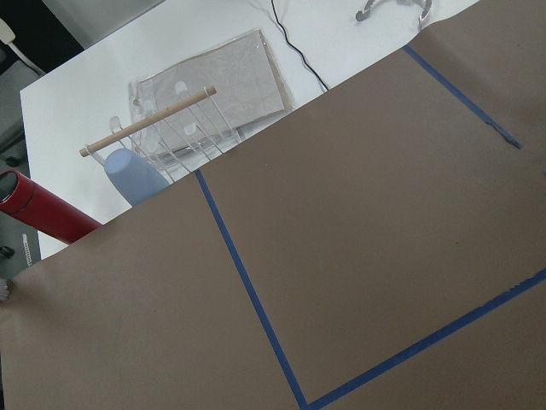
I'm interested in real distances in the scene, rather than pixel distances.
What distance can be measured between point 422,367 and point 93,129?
2.852 ft

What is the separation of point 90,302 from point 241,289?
0.246 m

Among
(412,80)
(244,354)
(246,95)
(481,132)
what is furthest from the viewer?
(246,95)

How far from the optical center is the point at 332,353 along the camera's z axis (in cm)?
47.5

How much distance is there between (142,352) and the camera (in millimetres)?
547

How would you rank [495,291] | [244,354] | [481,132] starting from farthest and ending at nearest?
1. [481,132]
2. [244,354]
3. [495,291]

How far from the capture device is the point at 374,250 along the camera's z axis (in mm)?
516

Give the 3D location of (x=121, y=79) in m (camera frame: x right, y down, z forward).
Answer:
(-0.387, -0.327, 1.012)

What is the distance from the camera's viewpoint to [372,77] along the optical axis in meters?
0.645

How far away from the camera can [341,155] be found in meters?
0.596

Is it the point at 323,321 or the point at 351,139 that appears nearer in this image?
the point at 323,321

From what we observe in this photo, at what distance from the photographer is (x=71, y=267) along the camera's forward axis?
65.0 centimetres

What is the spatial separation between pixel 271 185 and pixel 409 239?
0.710ft

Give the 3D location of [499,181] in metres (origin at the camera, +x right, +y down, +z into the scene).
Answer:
(0.290, -0.033, 0.508)

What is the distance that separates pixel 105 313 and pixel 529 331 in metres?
0.553

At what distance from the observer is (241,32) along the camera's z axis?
3.137ft

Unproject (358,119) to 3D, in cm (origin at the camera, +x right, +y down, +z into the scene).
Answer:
(13.2, -13.7, 61.6)

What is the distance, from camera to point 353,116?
0.622 metres

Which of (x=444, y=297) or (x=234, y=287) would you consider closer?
(x=444, y=297)

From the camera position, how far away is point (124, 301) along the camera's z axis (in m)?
0.592

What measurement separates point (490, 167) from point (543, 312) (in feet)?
0.620

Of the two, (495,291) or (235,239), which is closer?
(495,291)

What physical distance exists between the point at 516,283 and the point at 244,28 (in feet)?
2.641
